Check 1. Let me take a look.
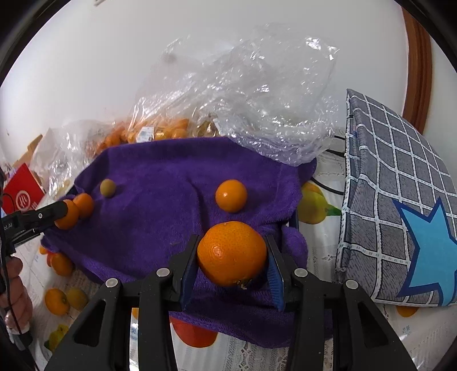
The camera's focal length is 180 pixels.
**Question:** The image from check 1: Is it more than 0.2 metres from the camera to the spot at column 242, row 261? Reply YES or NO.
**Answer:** NO

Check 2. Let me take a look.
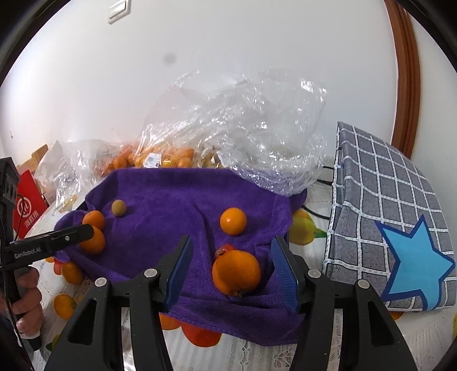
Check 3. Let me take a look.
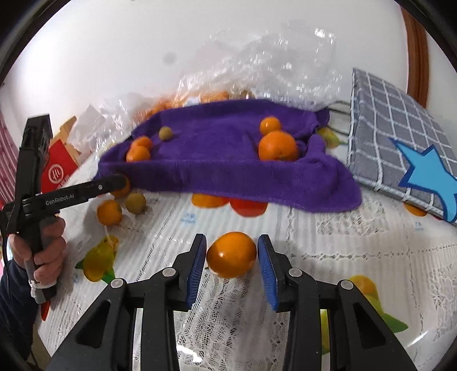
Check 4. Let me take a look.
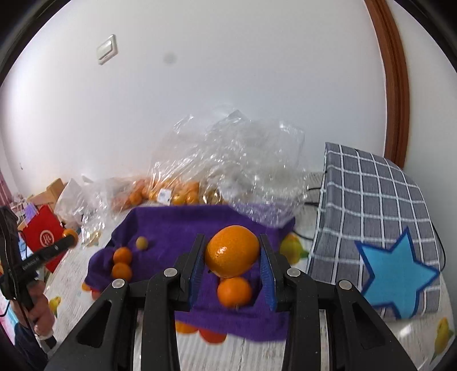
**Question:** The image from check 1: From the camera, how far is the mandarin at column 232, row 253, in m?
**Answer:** 0.087 metres

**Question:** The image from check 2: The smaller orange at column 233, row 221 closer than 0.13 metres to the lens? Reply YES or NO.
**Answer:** NO

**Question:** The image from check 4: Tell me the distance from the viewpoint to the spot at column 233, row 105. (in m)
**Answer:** 0.397 metres

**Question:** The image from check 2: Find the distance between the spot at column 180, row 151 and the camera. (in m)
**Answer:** 0.359 metres

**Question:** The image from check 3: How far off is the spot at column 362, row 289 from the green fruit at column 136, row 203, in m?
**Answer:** 0.234 metres

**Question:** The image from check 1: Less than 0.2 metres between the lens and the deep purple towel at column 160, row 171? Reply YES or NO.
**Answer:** NO

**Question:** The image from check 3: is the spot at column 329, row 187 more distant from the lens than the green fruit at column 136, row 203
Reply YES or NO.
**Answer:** NO

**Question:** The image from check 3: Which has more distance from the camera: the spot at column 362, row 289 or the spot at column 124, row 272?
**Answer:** The spot at column 124, row 272

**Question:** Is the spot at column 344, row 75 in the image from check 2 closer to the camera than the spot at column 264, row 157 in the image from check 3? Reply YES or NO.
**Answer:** NO

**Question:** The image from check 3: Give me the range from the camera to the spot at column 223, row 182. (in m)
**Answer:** 0.173 metres

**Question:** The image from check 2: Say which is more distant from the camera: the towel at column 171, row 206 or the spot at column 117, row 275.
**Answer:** The towel at column 171, row 206

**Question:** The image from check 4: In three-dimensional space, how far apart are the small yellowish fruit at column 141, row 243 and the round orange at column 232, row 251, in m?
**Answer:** 0.277 metres

